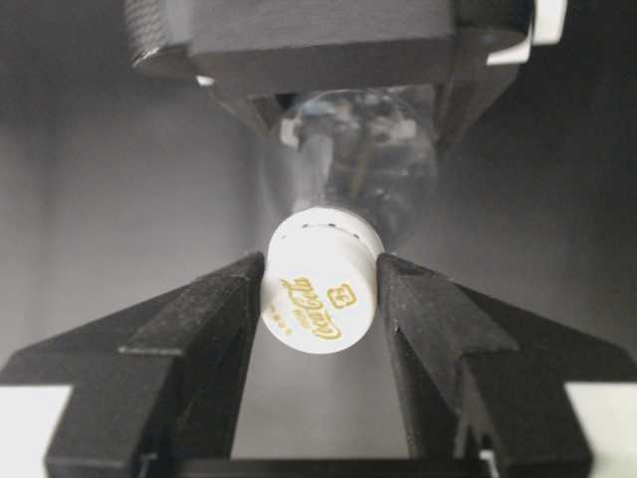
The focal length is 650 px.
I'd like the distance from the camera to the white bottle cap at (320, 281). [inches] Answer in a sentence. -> The z-distance from the camera to the white bottle cap at (320, 281) is 5.9 in.
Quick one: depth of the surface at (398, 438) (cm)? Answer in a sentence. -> The surface at (398, 438) has a depth from the camera of 42.9 cm.
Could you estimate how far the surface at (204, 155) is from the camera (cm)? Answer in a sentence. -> The estimated depth of the surface at (204, 155) from the camera is 36.1 cm.
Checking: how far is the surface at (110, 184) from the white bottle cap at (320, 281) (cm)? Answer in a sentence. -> The vector from the surface at (110, 184) to the white bottle cap at (320, 281) has a length of 26.3 cm.
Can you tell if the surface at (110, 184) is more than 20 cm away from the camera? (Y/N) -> Y
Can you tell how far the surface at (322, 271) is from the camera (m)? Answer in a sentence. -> The camera is separated from the surface at (322, 271) by 0.149 m.
